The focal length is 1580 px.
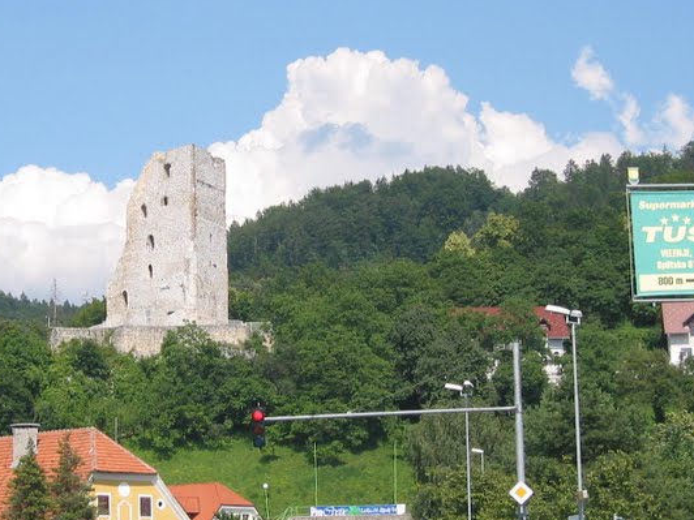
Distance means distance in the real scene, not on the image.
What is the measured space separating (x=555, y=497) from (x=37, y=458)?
29047 millimetres

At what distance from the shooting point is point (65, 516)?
2608 inches

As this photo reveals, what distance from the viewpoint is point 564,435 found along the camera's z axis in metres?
66.3

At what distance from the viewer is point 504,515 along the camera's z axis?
223ft

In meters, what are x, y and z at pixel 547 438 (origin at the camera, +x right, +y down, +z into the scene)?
(8.42, 7.54, 67.23)

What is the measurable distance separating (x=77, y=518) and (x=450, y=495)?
1997cm

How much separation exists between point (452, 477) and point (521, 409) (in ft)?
117

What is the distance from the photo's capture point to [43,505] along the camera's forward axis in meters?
65.9

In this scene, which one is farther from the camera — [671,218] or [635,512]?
[635,512]

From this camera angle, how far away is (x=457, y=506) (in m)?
77.6

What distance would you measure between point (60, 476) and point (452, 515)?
2011cm

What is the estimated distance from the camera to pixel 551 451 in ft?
221

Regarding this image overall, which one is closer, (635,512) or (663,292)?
(663,292)

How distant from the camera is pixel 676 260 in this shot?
19.3 m

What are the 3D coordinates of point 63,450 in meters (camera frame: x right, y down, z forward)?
(-12.38, 8.32, 68.44)

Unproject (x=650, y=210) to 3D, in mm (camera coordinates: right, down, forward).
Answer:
(3661, -597, 19417)

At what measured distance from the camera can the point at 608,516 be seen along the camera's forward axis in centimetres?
5976

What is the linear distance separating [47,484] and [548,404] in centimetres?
2514

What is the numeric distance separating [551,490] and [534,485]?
9.15ft

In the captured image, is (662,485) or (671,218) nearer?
(671,218)

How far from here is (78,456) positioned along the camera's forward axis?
7182 cm
